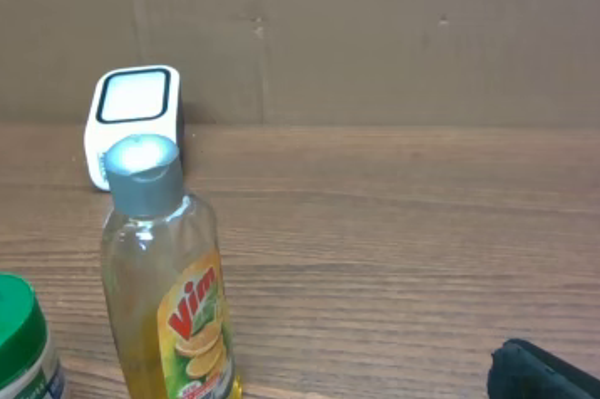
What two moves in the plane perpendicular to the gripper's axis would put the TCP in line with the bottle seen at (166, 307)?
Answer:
1.1 inches left and 3.1 inches down.
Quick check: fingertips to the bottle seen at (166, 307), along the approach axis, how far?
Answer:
Approximately 4.4 inches.
